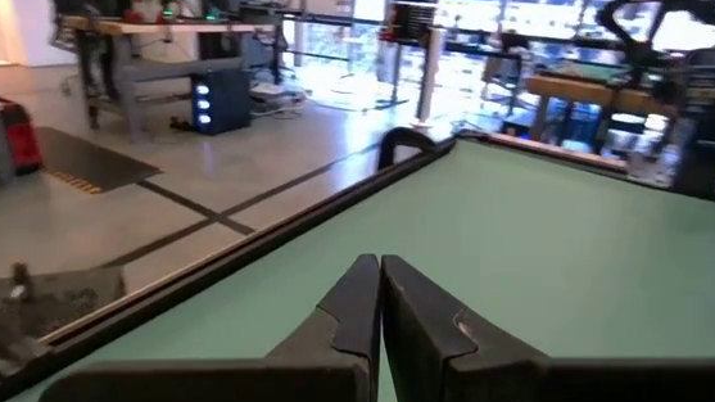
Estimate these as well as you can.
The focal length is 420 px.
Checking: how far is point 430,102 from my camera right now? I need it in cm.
380.2 cm
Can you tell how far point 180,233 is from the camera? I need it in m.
1.869 m
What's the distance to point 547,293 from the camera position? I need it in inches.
15.4 in
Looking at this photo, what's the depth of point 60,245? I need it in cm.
171.0 cm
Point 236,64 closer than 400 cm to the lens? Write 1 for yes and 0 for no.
1
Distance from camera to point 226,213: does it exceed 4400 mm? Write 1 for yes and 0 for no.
0
